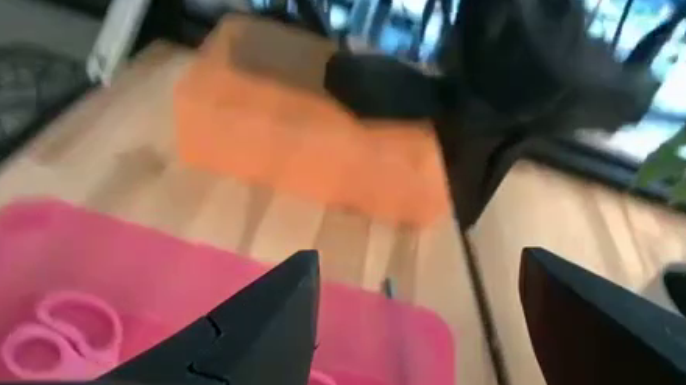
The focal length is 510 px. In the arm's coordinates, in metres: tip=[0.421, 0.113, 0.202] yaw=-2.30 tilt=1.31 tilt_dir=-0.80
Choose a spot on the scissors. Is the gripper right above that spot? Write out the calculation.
Scissors: at (89, 349)
Spot straight below the gripper: below the picture
Error right in the picture ≈ -0.128 m
Error up in the picture ≈ 0.099 m
Picture right, in the arm's axes = (cos(yaw), sin(yaw)) = (cos(-2.30), sin(-2.30)) = (-0.666, -0.746)
Picture up, in the arm's axes = (-sin(yaw), cos(yaw)) = (0.746, -0.666)
Move = error right × picture right + error up × picture up = -0.128 × (-0.666, -0.746) + 0.099 × (0.746, -0.666) = (0.159, 0.030) m
Target = tip + move = (0.421, 0.113) + (0.159, 0.030) = (0.580, 0.143) m
Distance to move = √(0.159² + 0.030²) = 0.162 m
Lined up (within 0.02 m)? 0.162 ≥ 0.02, so no
